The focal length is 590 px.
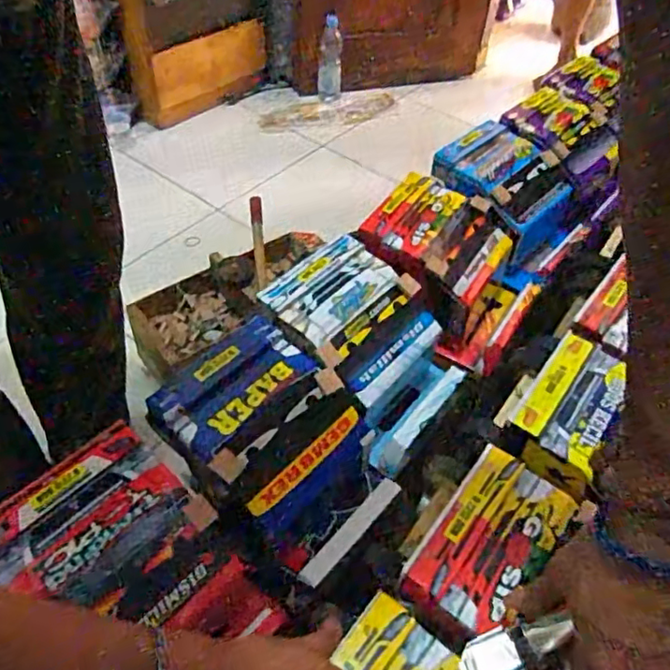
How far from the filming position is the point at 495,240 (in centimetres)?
72.3

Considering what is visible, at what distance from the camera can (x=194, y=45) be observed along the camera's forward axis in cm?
157.3

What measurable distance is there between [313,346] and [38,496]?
0.262m

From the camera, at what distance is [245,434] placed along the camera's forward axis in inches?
20.00

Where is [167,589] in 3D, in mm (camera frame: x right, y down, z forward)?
(-125, 190, 441)

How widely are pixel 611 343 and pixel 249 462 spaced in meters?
0.374

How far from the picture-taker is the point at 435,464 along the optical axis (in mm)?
576

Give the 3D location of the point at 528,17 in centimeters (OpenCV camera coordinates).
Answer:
(71.0, -116.7, 218.4)

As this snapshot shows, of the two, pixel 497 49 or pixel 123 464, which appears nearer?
pixel 123 464

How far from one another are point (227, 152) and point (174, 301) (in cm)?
78.3

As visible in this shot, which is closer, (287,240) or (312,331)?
(312,331)

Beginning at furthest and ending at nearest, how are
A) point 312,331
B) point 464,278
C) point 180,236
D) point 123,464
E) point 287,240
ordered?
point 180,236 > point 287,240 > point 464,278 > point 312,331 > point 123,464

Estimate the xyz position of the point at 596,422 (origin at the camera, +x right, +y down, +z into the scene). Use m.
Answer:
(0.231, 0.077, 0.525)

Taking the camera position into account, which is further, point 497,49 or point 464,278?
point 497,49

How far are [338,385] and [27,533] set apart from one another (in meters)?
0.276

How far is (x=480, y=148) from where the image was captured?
819mm

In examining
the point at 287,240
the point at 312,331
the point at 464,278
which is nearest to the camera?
the point at 312,331

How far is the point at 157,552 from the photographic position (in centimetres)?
45.1

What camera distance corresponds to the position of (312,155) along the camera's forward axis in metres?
1.715

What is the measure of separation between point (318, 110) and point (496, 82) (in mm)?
812

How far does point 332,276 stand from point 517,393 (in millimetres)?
225

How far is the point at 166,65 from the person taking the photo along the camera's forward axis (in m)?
1.546

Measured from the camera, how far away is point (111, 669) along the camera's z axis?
401 millimetres
